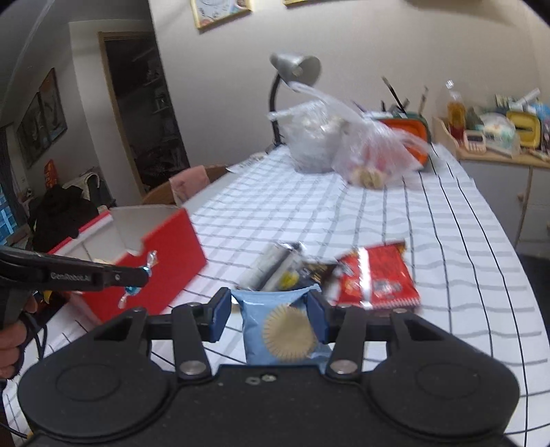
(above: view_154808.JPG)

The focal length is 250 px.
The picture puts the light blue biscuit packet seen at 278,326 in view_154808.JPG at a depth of 11.7cm.
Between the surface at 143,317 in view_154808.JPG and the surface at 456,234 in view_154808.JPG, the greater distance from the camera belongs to the surface at 456,234 in view_154808.JPG.
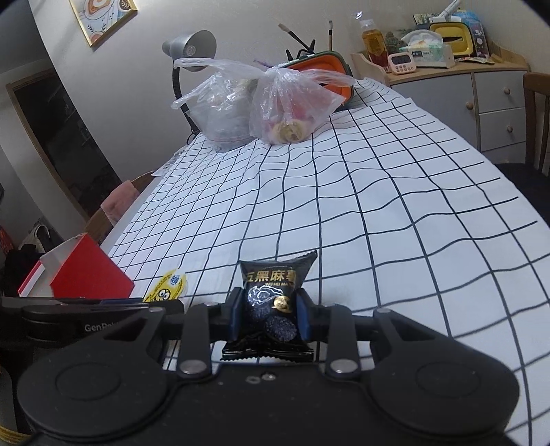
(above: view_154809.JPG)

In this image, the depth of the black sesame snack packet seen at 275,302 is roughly 12.4cm.
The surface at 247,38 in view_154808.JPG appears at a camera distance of 89.6cm.
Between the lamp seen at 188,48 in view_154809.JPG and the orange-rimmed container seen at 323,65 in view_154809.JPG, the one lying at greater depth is the lamp.
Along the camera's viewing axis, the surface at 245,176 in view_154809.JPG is 45.2cm out.
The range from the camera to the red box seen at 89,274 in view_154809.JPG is 27.0cm.
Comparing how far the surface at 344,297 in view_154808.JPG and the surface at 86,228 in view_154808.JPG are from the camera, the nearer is the surface at 344,297 in view_154808.JPG.
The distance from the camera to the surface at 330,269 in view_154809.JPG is 21.8cm.
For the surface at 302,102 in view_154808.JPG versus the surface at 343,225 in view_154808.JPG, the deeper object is the surface at 302,102 in view_154808.JPG.
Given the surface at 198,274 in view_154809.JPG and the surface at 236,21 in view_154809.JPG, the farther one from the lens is the surface at 236,21 in view_154809.JPG.
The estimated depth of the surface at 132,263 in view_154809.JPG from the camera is 39.6cm.
